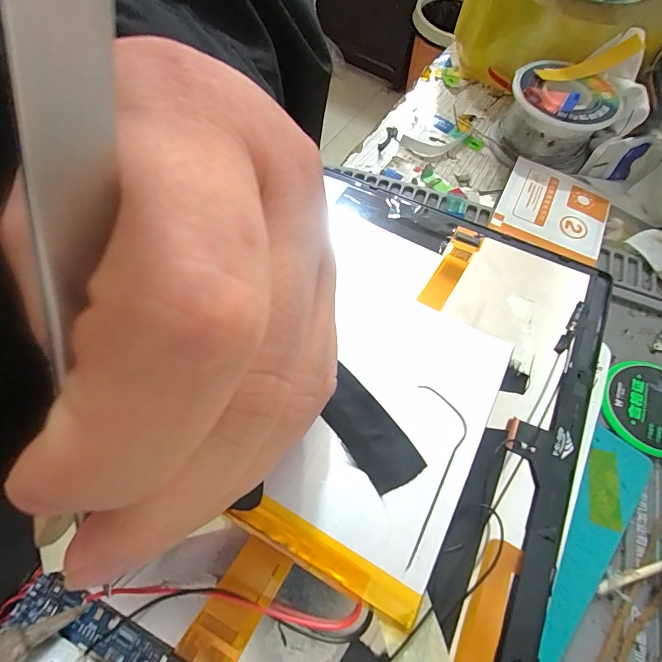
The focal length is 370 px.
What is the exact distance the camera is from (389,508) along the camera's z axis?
0.110 meters

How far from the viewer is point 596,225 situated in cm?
17.8

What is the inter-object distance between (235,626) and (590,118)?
255 millimetres

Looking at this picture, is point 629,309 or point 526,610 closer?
point 526,610

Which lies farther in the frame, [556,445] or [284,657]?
[556,445]

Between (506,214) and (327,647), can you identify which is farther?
(506,214)

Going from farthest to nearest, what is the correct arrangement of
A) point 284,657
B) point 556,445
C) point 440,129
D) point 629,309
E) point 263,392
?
point 440,129 > point 629,309 > point 556,445 > point 284,657 > point 263,392

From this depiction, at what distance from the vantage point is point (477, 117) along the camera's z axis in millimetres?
222

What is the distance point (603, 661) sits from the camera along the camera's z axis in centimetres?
11.2

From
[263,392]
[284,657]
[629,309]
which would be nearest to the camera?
[263,392]

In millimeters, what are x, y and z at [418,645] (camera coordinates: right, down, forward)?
(23, 82, 96)

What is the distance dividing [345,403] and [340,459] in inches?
0.72

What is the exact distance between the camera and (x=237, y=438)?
64mm

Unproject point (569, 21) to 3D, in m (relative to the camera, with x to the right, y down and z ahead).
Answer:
(0.131, -0.170, 0.202)

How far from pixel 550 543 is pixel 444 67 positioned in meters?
0.273

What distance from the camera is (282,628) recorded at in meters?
0.100

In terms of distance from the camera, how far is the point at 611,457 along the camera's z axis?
0.426ft

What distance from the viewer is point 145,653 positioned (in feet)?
0.317

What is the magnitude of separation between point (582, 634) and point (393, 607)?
6.7 cm

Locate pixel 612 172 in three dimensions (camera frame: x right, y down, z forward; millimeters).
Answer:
(148, -83, 193)

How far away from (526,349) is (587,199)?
0.105 meters

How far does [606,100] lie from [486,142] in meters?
0.057

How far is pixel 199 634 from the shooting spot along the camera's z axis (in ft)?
0.321
